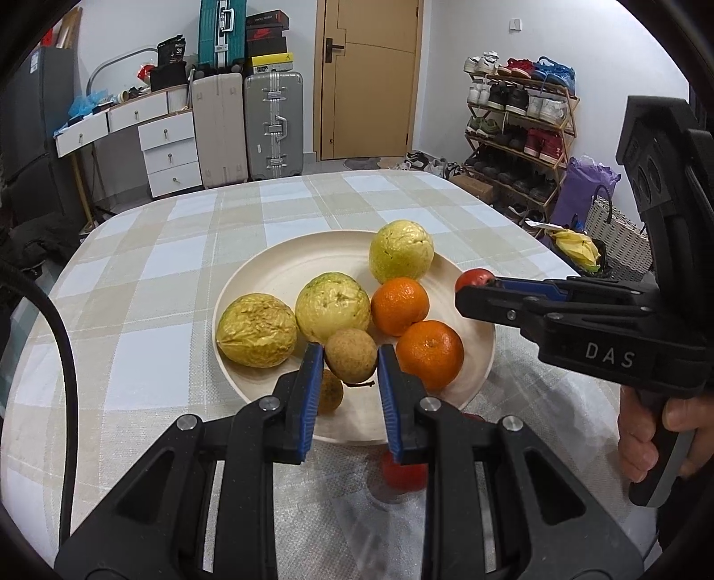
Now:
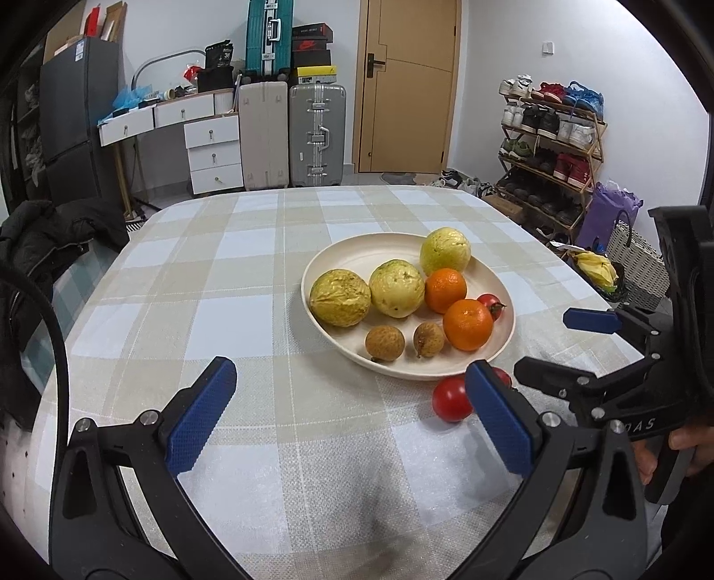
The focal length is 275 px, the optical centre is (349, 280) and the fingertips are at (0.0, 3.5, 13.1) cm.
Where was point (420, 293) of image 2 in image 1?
[363, 318]
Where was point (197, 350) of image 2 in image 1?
[115, 399]
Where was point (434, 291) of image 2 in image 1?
[383, 312]
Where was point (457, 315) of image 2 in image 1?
[414, 346]
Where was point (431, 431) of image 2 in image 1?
[381, 500]
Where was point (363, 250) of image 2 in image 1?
[300, 256]
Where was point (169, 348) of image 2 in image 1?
[90, 395]
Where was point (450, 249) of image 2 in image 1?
[406, 249]
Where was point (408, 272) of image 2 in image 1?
[343, 292]
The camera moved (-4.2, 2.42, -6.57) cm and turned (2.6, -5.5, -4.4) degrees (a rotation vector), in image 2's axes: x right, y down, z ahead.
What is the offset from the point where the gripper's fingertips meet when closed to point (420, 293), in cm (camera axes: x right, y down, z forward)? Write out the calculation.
In image 1: (363, 318)
Lens distortion: small
With the camera's turn undone = (363, 318) rotated by (-2.6, 5.5, 4.4) degrees = (386, 333)
Disparity in y = 333 − 293 = 40 px
Pixels from centre = 333 − 280 = 53 px
Depth = (focal length × move down − pixels from centre × move ahead) / disparity = (275 × 2.42 − 53 × (-6.57)) / 40 = (665.5 − (-348.21)) / 40 = 1013.71 / 40 = 25.3 cm
Right of the camera = (x − centre x) × depth / focal length = (420 − 349) × 25.3 / 275 = 6.5 cm
Down from the camera = (y − centre y) × depth / focal length = (293 − 280) × 25.3 / 275 = 1.2 cm
Offset = (right, down, depth) − fingertips = (6.5, 1.2, 25.3) − (0.0, 3.5, 13.1) = (6.5, -2.3, 12.2) cm
Would the fingertips close on that exact spot? no
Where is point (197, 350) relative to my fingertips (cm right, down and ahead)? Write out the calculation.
In image 1: (115, 399)
Lens distortion: too large to triangulate
Depth ≈ 23.1 cm
Right of the camera ≈ -14.8 cm
Down from the camera ≈ 6.9 cm
Offset = (right, down, depth) − fingertips = (-14.8, 6.9, 23.1) − (0.0, 3.5, 13.1) = (-14.8, 3.4, 10.0) cm
Would the fingertips close on that exact spot? no
